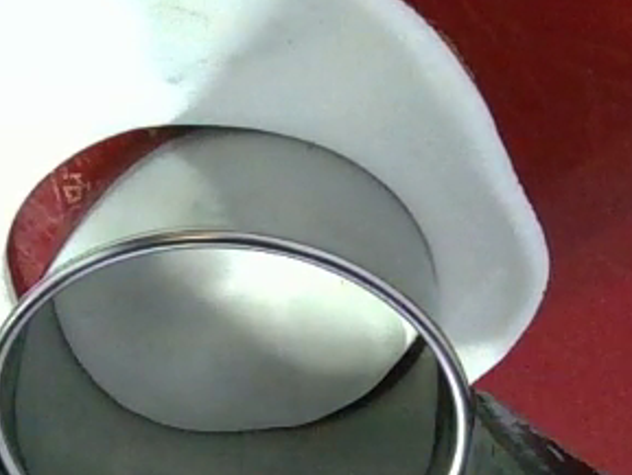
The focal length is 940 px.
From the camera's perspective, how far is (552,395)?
175 mm

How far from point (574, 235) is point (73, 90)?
3.23 inches

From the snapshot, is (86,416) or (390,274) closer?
(390,274)

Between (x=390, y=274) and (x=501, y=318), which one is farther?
(x=501, y=318)

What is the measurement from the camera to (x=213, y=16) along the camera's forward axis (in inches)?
4.95

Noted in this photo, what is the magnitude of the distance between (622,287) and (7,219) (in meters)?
0.102

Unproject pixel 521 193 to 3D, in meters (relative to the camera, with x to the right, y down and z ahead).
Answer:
(0.030, -0.006, 0.145)

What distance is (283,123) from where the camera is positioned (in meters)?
0.135

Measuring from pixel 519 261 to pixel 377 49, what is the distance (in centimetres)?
4.2

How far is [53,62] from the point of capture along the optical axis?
0.424 ft

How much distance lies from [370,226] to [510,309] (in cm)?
3.6

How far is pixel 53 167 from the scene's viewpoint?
0.456 feet

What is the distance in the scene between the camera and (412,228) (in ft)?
0.466

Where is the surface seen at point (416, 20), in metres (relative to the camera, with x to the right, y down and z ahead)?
(0.013, -0.029, 0.130)

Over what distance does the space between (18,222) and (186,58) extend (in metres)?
0.041

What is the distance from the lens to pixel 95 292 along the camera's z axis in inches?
5.84

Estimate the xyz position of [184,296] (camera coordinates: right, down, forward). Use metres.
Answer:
(-0.021, 0.010, 0.150)

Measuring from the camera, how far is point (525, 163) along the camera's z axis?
0.149 meters

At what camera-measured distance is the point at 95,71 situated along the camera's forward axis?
13.0 cm

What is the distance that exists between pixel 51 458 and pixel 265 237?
0.056 metres
